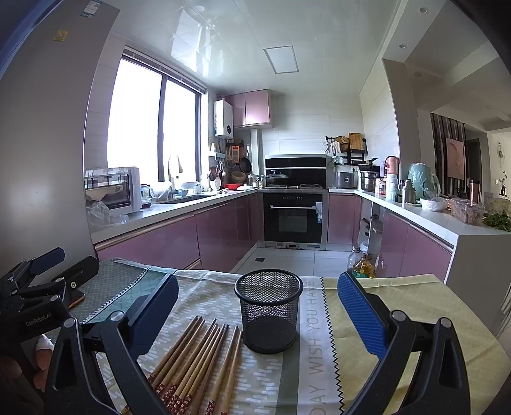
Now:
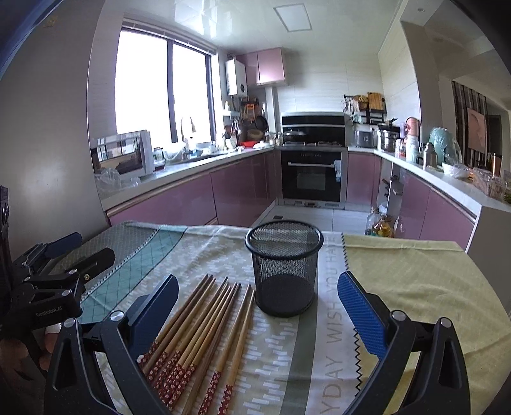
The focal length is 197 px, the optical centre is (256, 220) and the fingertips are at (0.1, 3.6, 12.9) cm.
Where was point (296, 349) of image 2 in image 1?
[282, 380]
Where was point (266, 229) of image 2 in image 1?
[252, 277]
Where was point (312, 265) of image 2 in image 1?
[294, 308]
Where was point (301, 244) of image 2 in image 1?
[283, 291]
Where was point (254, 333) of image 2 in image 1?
[243, 368]
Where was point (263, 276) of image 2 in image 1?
[249, 318]
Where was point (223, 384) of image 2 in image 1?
[218, 411]
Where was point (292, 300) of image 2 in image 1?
[276, 339]
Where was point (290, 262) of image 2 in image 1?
[274, 307]
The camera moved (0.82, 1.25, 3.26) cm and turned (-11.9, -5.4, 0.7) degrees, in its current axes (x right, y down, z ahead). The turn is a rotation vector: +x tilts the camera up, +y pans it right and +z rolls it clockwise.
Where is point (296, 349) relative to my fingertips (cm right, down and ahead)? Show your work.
In image 1: (282, 380)
Lens distortion: too large to triangulate
Estimated depth ≈ 17.6 cm
Right of the camera ≈ 4.2 cm
Down from the camera ≈ 13.9 cm
Offset = (right, down, depth) - fingertips = (4.2, 13.9, 17.6) - (0.1, 3.6, 12.9) = (4.1, 10.3, 4.7) cm
Between the fingers? no
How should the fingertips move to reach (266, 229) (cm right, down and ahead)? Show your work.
In image 1: (252, 277)
Lens distortion: small
Without the rotation = (252, 277) rotated by (11.9, 5.4, -0.7) degrees = (271, 235)
Shift in y = 235 - 229 = 6 px, too small to triangulate
Estimated depth ≈ 25.3 cm
Right of the camera ≈ 1.3 cm
Down from the camera ≈ 1.0 cm
Offset = (right, down, depth) - fingertips = (1.3, 1.0, 25.3) - (0.1, 3.6, 12.9) = (1.2, -2.6, 12.4) cm
Between the fingers? no
